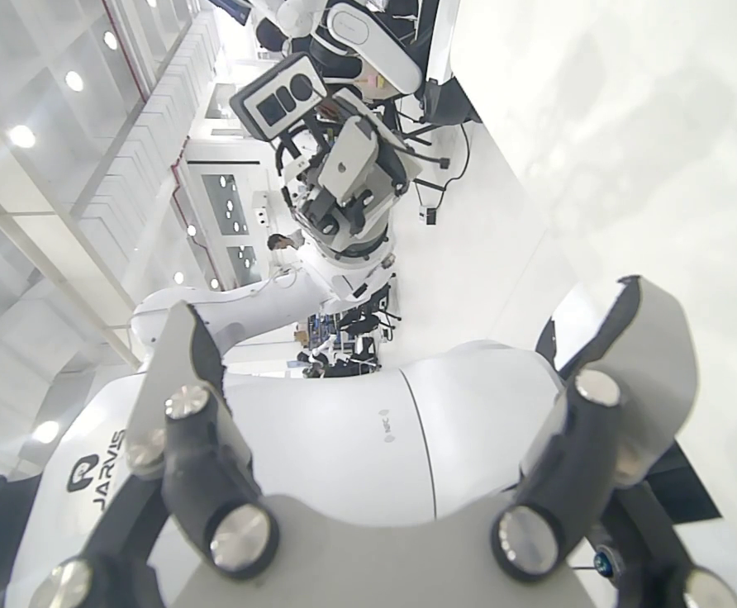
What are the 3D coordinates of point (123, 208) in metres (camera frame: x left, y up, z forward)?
(2.374, 0.971, 3.969)

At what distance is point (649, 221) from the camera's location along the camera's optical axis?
20.9 centimetres

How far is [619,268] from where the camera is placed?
0.788ft

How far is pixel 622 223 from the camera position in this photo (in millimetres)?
232

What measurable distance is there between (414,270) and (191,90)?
3.895 metres

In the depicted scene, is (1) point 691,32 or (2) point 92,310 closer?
(1) point 691,32

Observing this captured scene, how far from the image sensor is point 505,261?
1484 millimetres

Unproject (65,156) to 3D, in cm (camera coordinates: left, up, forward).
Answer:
(271.4, 137.4, 370.6)

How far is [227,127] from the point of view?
15.229 ft

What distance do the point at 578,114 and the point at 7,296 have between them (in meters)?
4.828

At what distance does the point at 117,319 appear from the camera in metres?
4.007

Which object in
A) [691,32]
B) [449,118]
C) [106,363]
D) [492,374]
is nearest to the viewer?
[691,32]

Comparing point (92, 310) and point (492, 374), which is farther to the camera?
point (92, 310)

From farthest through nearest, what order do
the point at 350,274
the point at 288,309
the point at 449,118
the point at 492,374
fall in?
1. the point at 449,118
2. the point at 288,309
3. the point at 492,374
4. the point at 350,274

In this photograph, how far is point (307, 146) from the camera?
11.51 inches

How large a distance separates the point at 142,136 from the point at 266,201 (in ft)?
4.385

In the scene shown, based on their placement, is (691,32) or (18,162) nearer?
(691,32)

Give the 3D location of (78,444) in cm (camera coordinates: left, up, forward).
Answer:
(28.5, -13.8, 43.0)

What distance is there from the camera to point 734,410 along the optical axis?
168 mm

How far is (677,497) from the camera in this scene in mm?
526

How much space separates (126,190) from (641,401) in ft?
15.574

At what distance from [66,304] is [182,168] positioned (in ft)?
6.018

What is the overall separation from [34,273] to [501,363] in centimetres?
478.8
